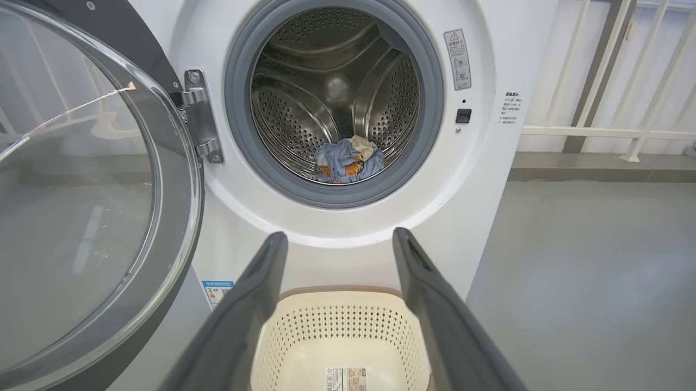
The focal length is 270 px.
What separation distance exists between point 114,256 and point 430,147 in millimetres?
423

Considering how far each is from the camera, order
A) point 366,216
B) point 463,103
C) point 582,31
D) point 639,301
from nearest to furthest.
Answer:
point 463,103 < point 366,216 < point 639,301 < point 582,31

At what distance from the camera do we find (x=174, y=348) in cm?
52.9

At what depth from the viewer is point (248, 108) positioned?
0.394 metres

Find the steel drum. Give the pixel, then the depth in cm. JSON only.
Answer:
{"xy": [304, 109], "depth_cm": 69.5}

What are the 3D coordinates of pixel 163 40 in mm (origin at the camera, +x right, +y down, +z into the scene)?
(-229, -187, 321)

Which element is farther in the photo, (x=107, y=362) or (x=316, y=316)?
(x=316, y=316)

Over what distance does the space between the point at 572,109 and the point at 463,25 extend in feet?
4.334

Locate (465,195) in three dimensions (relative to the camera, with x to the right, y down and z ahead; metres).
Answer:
(0.199, 0.009, 0.446)

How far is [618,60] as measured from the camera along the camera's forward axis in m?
1.137

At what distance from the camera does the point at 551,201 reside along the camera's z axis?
1.080 m

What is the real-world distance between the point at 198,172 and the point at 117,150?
0.241ft

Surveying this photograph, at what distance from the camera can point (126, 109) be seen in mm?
245

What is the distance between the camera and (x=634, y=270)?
0.719 m

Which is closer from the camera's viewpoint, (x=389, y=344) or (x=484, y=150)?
(x=484, y=150)

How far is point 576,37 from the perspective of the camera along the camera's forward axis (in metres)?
1.067

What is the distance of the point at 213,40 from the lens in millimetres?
339

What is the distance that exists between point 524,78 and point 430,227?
270 millimetres
